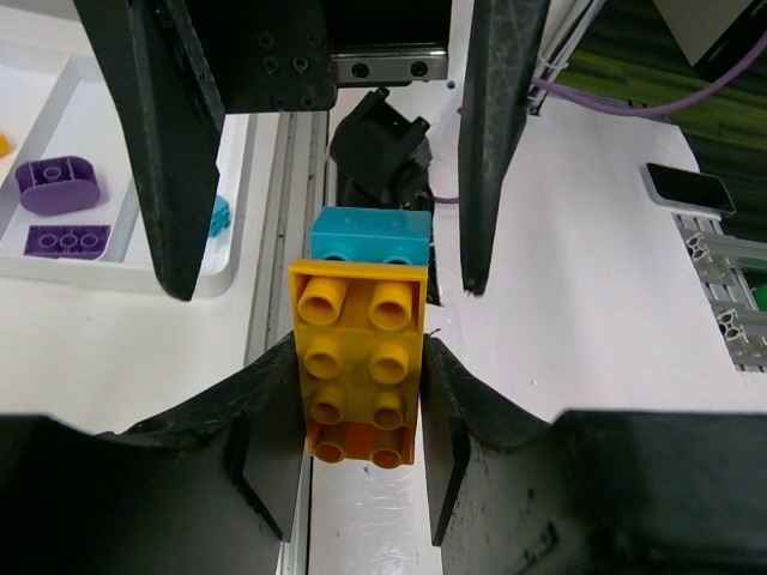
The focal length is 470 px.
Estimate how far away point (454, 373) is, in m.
0.107
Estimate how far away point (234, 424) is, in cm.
7.6
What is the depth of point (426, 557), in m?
0.377
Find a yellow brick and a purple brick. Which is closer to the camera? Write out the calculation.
Yellow brick: at (357, 312), depth ≈ 11.6 cm
Purple brick: at (56, 186), depth ≈ 41.3 cm
Comparison: 11.6 < 41.3
Answer: yellow brick
